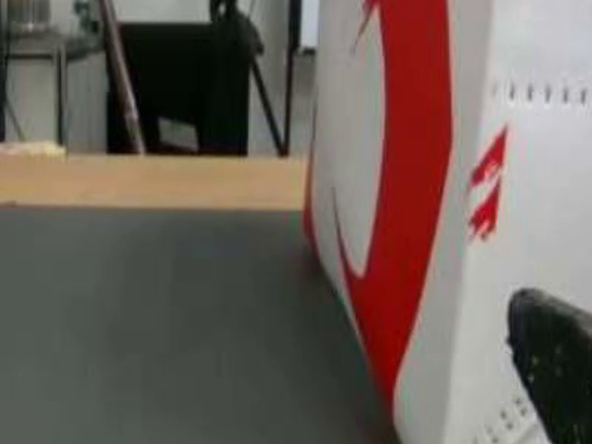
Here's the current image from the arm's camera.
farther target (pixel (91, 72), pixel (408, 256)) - pixel (91, 72)
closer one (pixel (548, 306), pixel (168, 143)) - pixel (548, 306)
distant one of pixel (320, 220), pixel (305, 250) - pixel (305, 250)
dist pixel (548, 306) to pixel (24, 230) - 16.9 in
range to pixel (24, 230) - 19.1 in
